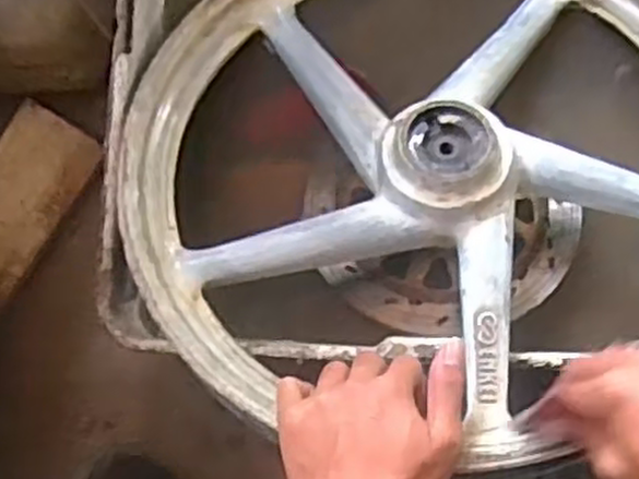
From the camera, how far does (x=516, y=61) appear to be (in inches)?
25.13

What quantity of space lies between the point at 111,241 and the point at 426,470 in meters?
0.28

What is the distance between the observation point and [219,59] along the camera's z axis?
65.8 centimetres

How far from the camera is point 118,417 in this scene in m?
0.69

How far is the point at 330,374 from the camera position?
50.8 centimetres

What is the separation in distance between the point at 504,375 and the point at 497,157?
153mm

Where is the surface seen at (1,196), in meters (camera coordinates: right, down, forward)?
(-0.255, -0.031, 0.733)

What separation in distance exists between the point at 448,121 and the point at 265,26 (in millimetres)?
174

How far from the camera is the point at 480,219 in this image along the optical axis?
0.56 m

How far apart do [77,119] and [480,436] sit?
44.9 centimetres

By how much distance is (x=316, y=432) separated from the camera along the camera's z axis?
463 mm

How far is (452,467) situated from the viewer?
45.2 centimetres

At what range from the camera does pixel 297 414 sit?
1.570 feet

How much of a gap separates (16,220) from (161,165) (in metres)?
0.18

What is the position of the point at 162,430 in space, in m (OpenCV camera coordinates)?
(-0.123, 0.158, 0.681)

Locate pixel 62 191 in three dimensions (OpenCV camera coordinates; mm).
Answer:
(-209, -36, 742)

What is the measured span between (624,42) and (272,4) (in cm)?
28.0

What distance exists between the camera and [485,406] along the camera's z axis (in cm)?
50.2
